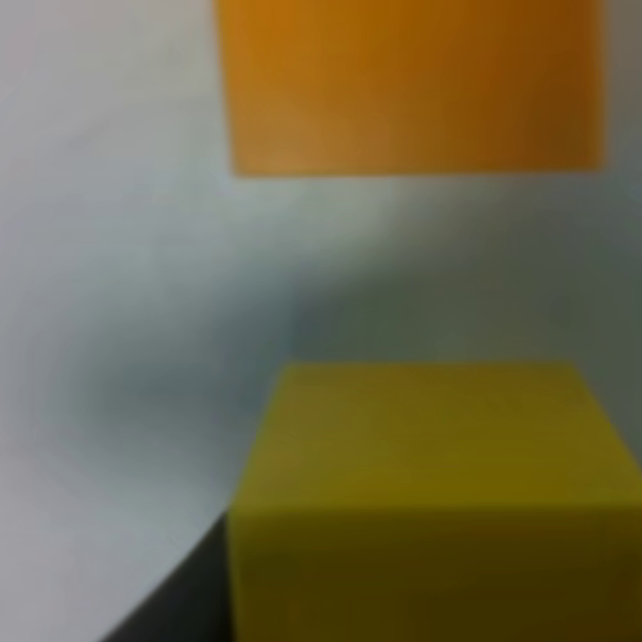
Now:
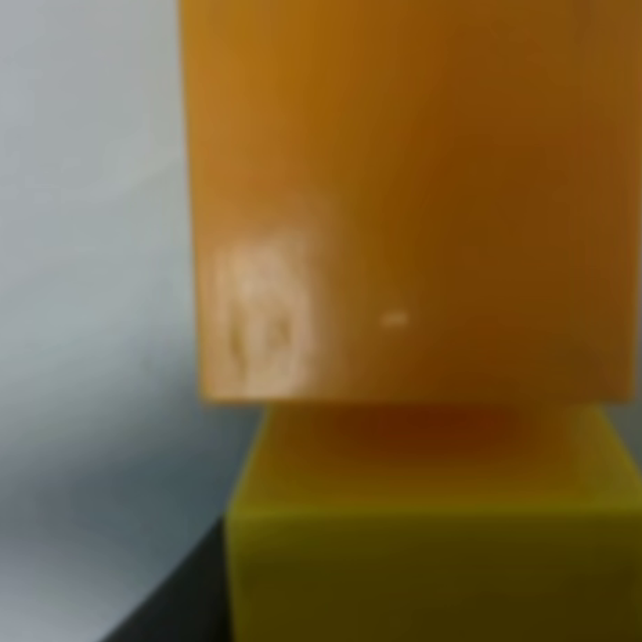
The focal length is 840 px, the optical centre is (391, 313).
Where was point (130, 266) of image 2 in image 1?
[182, 135]
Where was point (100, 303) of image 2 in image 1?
[157, 169]
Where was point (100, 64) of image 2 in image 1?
out of view
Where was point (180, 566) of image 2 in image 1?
on the gripper
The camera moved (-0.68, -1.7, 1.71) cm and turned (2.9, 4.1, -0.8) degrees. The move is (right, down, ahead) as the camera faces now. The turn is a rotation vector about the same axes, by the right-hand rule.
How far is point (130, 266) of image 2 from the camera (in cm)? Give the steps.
Same point in image 1: (182, 135)
Lens distortion: small
Without the rotation = (182, 135) rotated by (-2.9, -4.1, 0.8) degrees = (122, 172)
Disparity in y = 172 - 266 = -94 px
Pixels from centre = 172 - 313 = -141 px
Depth = (focal length · move down - pixels from centre · move ahead) / disparity = (840 · (-1.7) - (-141) · 1.71) / (-94) = (-1428 - (-241.11)) / (-94) = -1186.89 / (-94) = 12.6 cm
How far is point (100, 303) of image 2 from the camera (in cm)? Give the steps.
Same point in image 1: (157, 169)
Lens distortion: small
Without the rotation = (157, 169) rotated by (-2.9, -4.1, 0.8) degrees = (95, 206)
Disparity in y = 206 - 303 = -97 px
Pixels from centre = 206 - 313 = -107 px
Depth = (focal length · move down - pixels from centre · move ahead) / disparity = (840 · (-1.7) - (-107) · 1.71) / (-97) = (-1428 - (-182.97)) / (-97) = -1245.03 / (-97) = 12.8 cm
